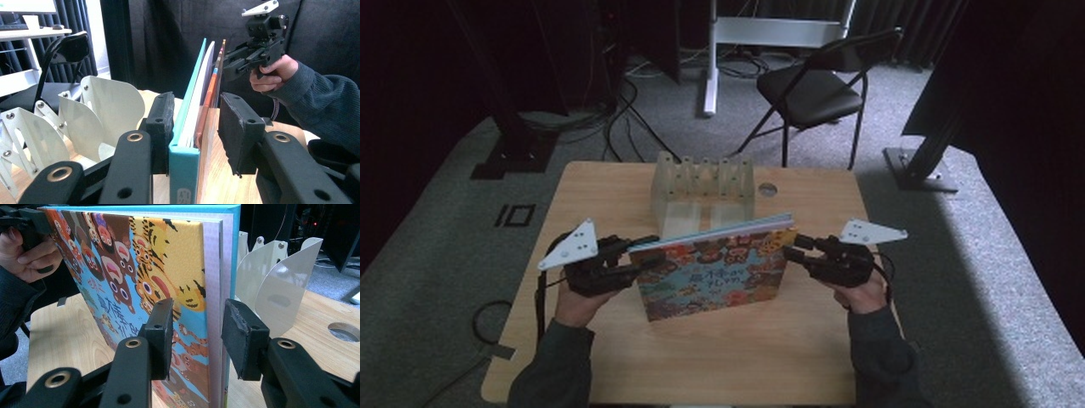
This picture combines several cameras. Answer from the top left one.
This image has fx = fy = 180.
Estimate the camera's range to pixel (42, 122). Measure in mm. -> 264 millimeters
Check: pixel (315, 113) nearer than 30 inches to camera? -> yes
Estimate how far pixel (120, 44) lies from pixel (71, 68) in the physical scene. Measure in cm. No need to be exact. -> 105 centimeters
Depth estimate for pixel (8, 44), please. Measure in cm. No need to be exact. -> 160 centimeters
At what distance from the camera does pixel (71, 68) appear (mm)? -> 2151 millimeters
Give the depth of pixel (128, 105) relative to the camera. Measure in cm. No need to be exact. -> 36 centimeters
